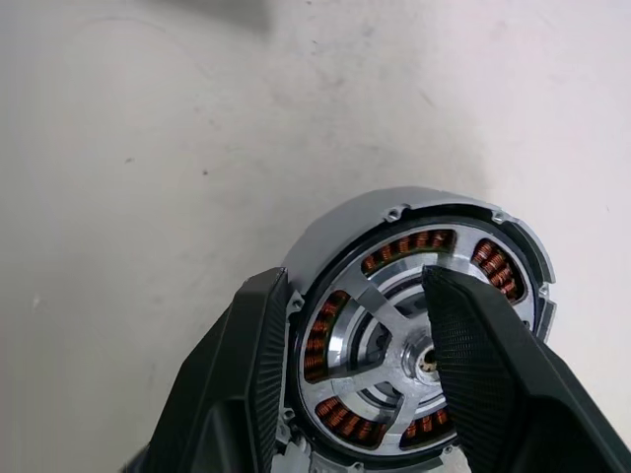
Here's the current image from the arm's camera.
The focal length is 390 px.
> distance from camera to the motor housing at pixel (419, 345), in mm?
approximately 100 millimetres
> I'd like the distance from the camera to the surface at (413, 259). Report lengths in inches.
approximately 3.9 inches
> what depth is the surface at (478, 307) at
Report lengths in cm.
approximately 7.3 centimetres
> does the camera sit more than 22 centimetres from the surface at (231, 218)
no
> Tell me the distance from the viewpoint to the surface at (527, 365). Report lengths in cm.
approximately 6.2 centimetres
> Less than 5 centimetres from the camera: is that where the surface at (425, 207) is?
no
